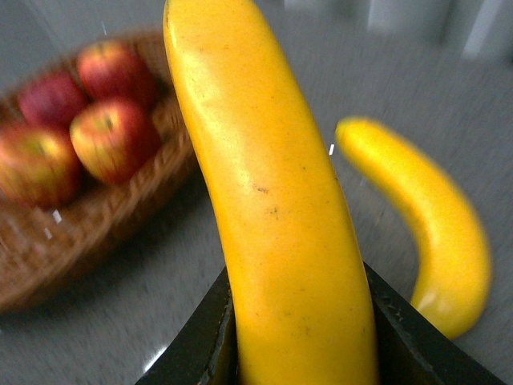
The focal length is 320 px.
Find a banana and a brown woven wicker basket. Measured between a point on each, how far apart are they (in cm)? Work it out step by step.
Banana: at (301, 294), depth ≈ 6.7 cm
Brown woven wicker basket: at (104, 222), depth ≈ 22.1 cm
Gap in the image plane ≈ 11.6 cm
Depth gap = 22.1 − 6.7 = 15.4 cm
Total distance = √(gap in the image plane² + depth gap²) = √(11.6² + 15.4²) = 19.3 cm
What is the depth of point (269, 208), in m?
0.07
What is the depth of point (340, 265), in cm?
7.2
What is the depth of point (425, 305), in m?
0.19
